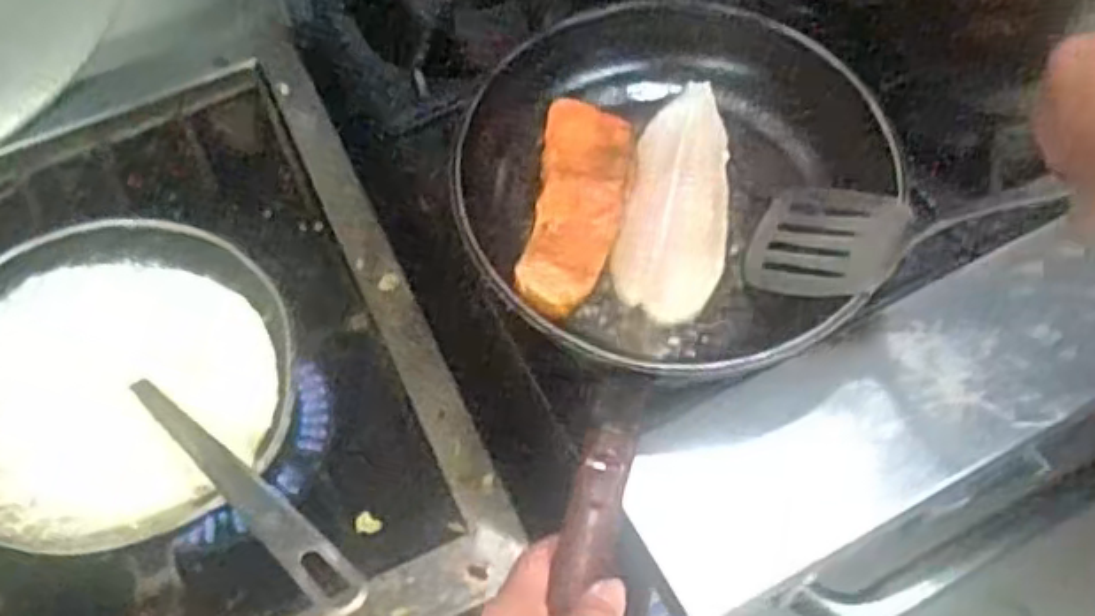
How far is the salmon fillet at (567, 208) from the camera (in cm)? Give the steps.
Opposite edges: (595, 105), (550, 318)
True span ≈ 14.9 cm
Span in pixels = √((595 − 550)² + (318 − 105)²) = 218 px
Focal length ≈ 1050 px
Depth = focal length × true span / span in pixels = 1050 × 14.9 / 218 = 71.8 cm
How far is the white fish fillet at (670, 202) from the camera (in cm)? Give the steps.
Opposite edges: (708, 82), (652, 321)
True span ≈ 17.1 cm
Span in pixels = √((708 − 652)² + (321 − 82)²) = 245 px
Depth = focal length × true span / span in pixels = 1050 × 17.1 / 245 = 73.3 cm
